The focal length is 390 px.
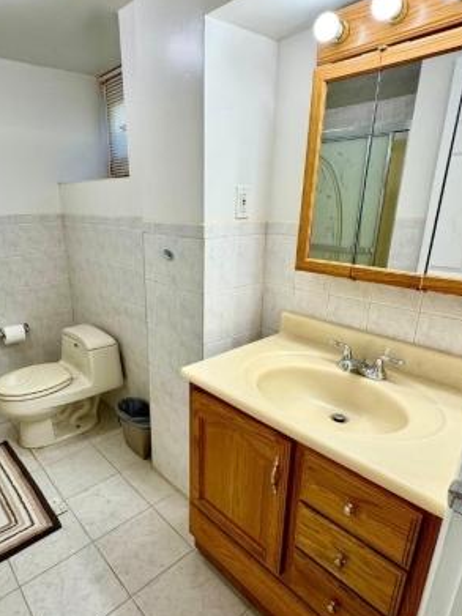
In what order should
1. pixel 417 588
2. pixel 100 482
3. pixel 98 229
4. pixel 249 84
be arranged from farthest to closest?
pixel 98 229
pixel 100 482
pixel 249 84
pixel 417 588

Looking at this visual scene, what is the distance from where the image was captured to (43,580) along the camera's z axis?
4.54 ft

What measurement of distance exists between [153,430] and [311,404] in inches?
37.2

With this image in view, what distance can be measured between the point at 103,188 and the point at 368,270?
1506 millimetres

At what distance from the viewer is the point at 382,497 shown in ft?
2.94

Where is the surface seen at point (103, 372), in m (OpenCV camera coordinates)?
(-0.78, 0.39, 2.24)

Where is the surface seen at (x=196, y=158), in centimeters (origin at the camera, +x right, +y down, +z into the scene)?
(-13, -52, 138)

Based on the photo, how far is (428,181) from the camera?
125 centimetres

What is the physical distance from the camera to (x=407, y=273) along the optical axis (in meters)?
1.29

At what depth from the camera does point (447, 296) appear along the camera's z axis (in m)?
1.27

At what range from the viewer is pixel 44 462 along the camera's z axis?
2.02m

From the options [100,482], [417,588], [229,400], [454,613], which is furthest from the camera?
[100,482]

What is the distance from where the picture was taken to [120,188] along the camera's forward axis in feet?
6.60

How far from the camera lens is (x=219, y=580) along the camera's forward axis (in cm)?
146

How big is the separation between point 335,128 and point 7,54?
1930 millimetres

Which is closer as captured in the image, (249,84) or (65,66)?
(249,84)

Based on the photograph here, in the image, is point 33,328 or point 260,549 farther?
point 33,328

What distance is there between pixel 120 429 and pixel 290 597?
1.48m

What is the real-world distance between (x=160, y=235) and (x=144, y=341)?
28.5 inches

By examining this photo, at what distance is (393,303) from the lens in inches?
54.3

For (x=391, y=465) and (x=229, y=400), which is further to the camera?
(x=229, y=400)

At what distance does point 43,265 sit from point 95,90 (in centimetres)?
121

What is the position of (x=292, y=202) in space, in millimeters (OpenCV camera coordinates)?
(226, -406, 1575)
